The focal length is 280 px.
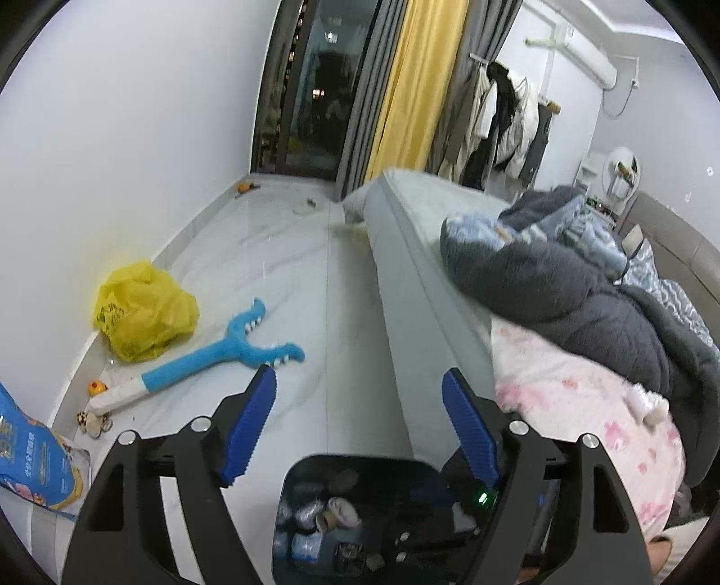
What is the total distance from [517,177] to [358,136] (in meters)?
1.263

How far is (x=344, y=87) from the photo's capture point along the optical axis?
171.4cm

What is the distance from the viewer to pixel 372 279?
1183mm

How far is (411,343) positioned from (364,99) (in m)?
1.673

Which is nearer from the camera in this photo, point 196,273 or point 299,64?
point 196,273

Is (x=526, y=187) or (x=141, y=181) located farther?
(x=526, y=187)

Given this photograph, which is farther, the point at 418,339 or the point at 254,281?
the point at 254,281

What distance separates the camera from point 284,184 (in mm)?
2004

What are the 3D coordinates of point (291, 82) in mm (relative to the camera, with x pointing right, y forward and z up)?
(-513, 1600, 1661)

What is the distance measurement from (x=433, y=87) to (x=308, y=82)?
0.957 m

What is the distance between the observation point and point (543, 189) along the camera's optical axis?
6.543 ft

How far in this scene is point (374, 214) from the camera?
1029mm

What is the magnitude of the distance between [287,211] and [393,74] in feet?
3.822

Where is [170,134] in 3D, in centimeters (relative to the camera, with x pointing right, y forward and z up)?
(-72.1, 73.5, 62.9)

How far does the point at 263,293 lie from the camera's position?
982mm

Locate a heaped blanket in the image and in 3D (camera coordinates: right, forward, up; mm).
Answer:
(585, 306), at (357, 328, -12)

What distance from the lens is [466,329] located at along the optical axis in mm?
387

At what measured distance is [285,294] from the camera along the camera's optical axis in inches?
39.47

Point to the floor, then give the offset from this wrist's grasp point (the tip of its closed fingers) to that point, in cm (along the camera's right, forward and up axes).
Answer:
[315,315], offset (-14.8, 81.6, -2.3)
